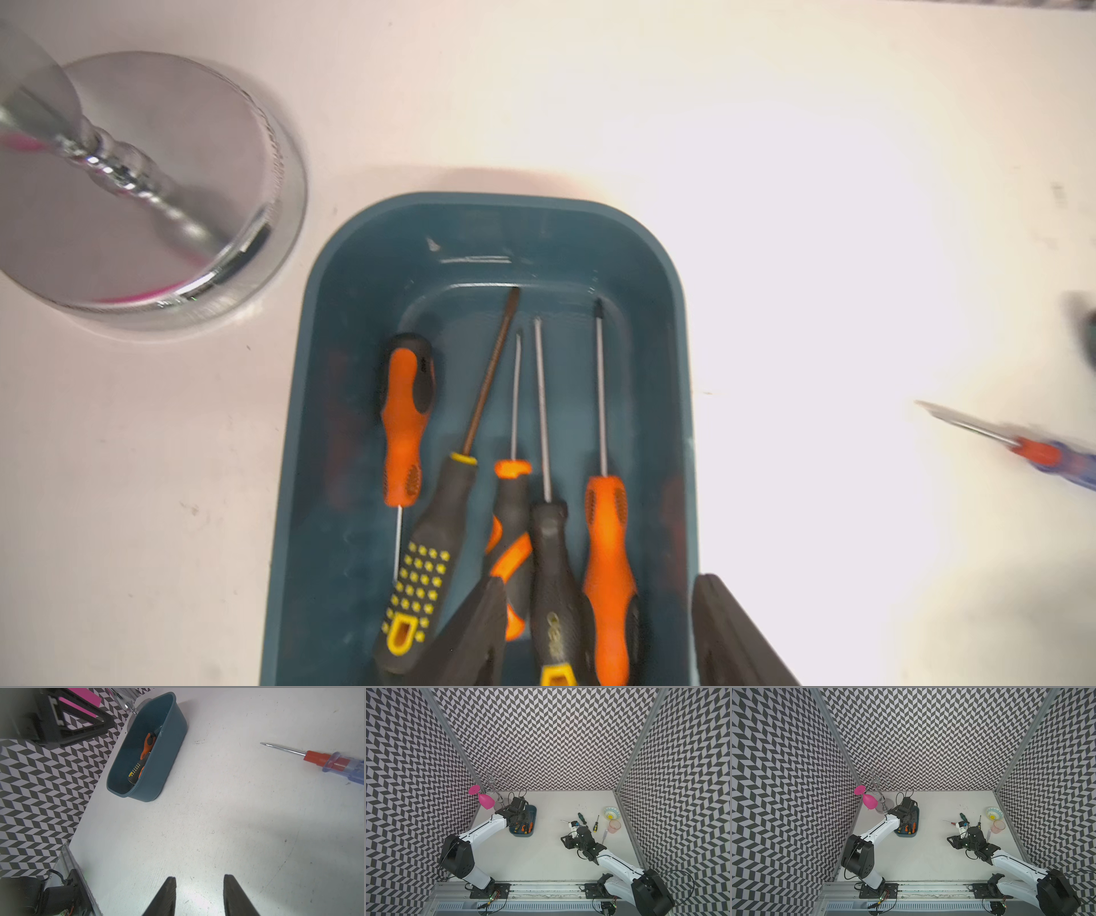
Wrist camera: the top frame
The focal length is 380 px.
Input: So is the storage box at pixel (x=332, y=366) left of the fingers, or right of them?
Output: Left.
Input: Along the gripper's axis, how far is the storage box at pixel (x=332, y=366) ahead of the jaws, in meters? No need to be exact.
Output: 0.09 m.
